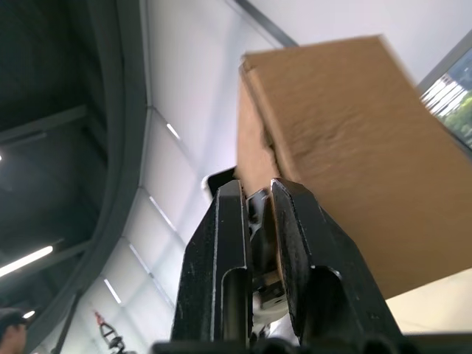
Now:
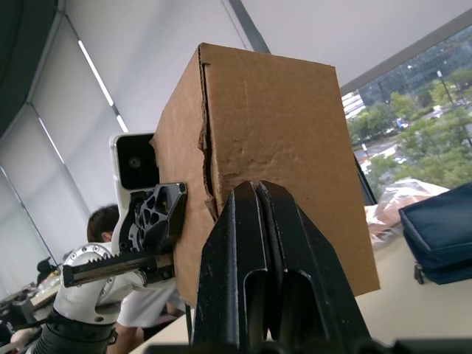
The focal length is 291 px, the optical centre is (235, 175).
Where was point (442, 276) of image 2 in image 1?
out of view
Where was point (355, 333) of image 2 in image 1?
on the gripper
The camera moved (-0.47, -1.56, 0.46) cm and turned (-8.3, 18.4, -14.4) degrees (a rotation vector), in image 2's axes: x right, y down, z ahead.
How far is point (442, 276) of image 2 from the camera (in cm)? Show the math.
Same point in image 1: out of view, so can't triangulate
Depth by eye ≈ 33.3 cm
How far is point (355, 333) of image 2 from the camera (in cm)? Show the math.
Same point in image 1: it moves with the camera, so can't triangulate
Depth by eye ≈ 5.6 cm
